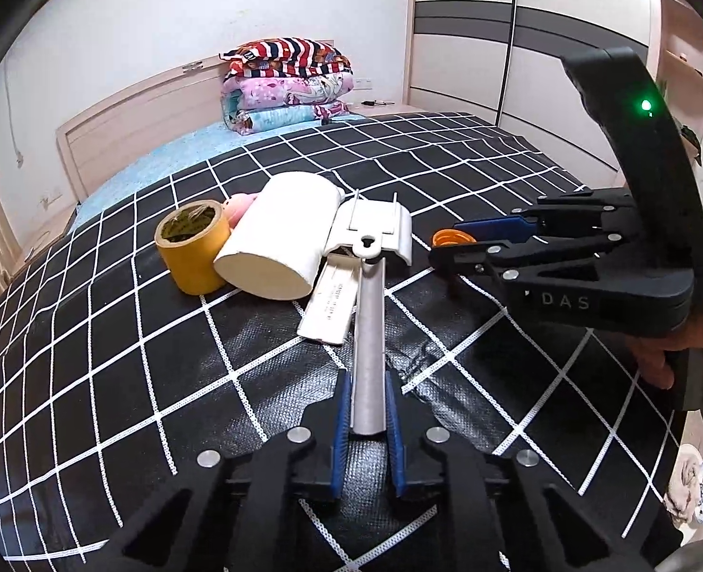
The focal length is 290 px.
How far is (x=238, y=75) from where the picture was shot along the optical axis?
1.042 metres

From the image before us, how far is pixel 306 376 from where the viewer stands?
132 mm

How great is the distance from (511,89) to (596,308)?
6.271ft

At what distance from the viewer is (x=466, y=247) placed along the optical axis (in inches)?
5.90

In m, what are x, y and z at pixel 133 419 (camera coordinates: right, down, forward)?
(-0.116, 0.066, 0.110)

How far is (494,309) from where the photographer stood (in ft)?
0.516

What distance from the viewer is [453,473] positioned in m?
0.059

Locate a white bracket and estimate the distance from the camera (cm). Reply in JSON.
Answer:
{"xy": [375, 228], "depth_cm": 17.4}

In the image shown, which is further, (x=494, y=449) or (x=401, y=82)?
(x=401, y=82)

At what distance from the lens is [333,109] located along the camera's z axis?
1398 mm

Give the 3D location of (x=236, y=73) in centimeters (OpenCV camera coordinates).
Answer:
(-54.5, -99.6, 102.7)

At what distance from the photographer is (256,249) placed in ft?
0.465

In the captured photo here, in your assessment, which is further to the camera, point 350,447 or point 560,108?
point 560,108

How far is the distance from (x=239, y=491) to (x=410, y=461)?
0.049 meters

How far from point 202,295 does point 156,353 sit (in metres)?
0.047

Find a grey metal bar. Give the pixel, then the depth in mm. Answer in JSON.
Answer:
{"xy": [369, 343], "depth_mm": 134}

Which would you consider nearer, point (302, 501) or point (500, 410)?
point (302, 501)

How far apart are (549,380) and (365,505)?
113mm

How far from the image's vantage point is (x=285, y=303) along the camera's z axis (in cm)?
16.1
